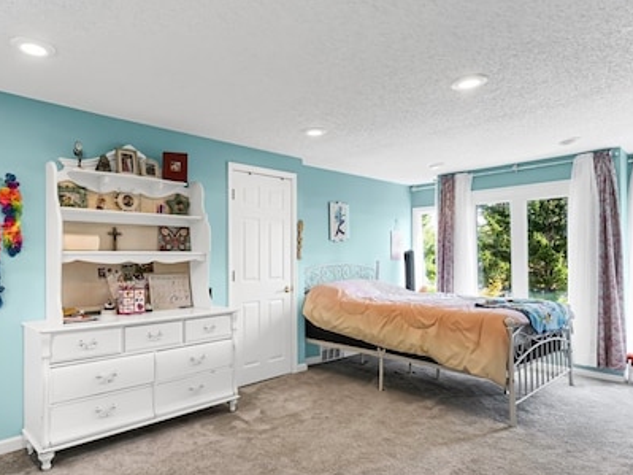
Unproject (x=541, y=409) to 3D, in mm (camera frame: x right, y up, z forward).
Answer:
(1831, -1433, 3751)

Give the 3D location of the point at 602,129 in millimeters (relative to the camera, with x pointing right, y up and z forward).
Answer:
(2401, 897, 4158)

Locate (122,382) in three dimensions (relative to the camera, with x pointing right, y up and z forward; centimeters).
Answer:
(-129, -96, 266)

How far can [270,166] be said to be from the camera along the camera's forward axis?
4.55 metres

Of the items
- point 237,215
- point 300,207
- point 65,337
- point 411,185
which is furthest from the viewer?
point 411,185

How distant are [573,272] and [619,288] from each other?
0.44m

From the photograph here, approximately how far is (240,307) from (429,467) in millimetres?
2228

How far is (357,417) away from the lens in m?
3.36

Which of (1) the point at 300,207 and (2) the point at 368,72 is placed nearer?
(2) the point at 368,72

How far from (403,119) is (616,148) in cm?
257

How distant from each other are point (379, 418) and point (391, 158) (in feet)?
9.25

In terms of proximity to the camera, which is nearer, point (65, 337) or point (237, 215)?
point (65, 337)

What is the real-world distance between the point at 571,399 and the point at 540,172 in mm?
2612

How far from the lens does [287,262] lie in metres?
4.72

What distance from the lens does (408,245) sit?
6804mm

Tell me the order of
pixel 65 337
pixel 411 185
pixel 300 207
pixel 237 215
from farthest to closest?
pixel 411 185 > pixel 300 207 > pixel 237 215 > pixel 65 337

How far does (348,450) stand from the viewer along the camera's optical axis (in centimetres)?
277

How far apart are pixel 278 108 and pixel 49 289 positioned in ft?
6.77

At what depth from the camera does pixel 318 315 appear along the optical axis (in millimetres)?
4664

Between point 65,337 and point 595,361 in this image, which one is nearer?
point 65,337

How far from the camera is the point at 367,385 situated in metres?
4.25

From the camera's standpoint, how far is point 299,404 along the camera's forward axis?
362cm

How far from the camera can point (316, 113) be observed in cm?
341
